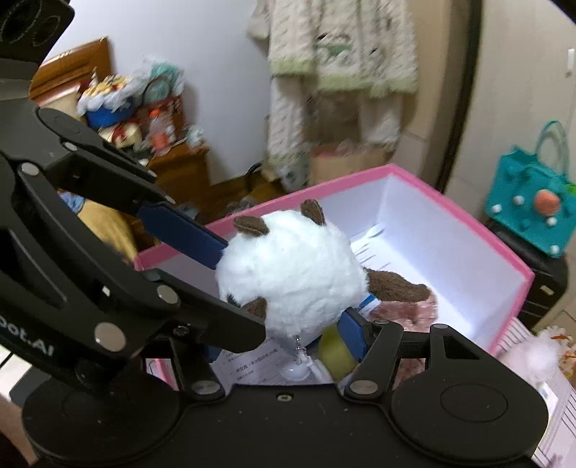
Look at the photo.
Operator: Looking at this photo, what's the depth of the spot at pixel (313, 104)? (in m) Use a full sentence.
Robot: In camera coordinates, the spot at pixel (313, 104) has a depth of 1.280 m.
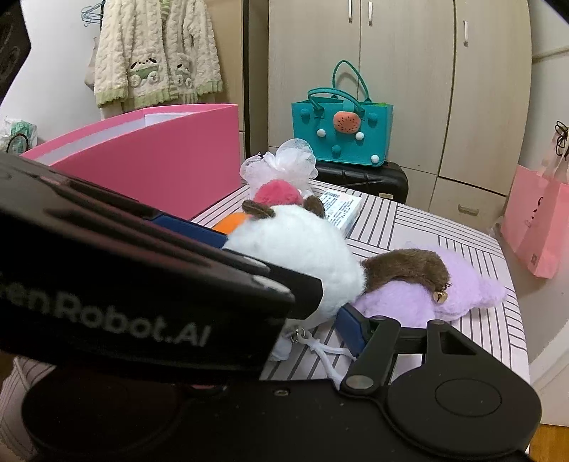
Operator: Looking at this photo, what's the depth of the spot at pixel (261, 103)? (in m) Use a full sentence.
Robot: In camera coordinates, the spot at pixel (261, 103) has a depth of 1.048 m.
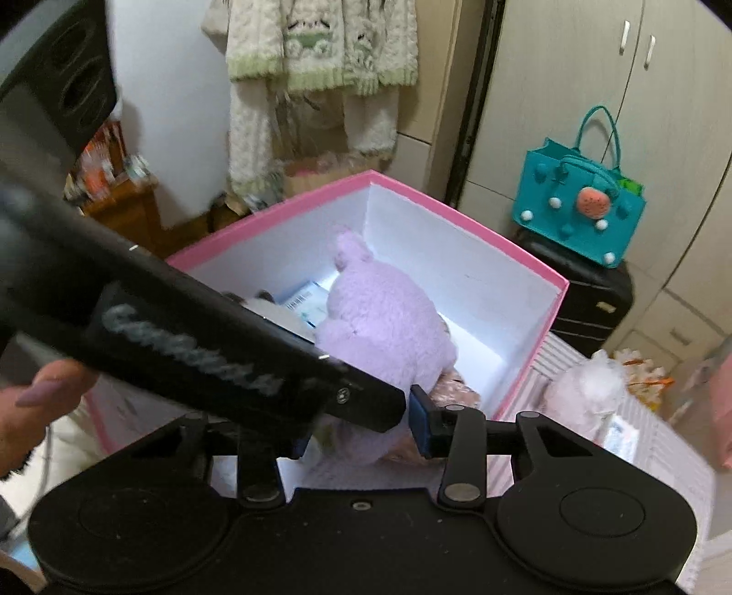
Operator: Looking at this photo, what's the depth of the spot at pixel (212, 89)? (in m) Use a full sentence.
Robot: In camera coordinates, the spot at pixel (212, 89) has a depth of 1.049 m.
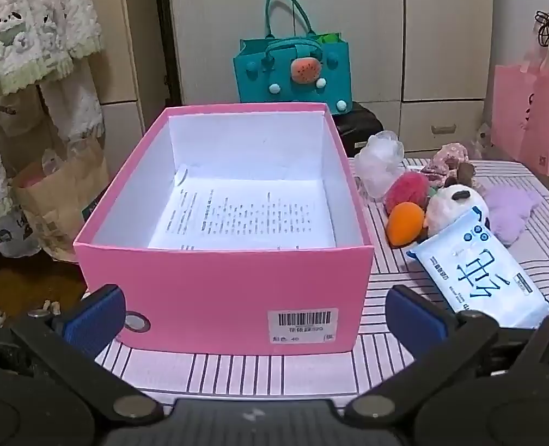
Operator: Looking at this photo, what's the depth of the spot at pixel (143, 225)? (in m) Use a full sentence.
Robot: In camera coordinates, the spot at pixel (143, 225) has a depth of 0.411 m.
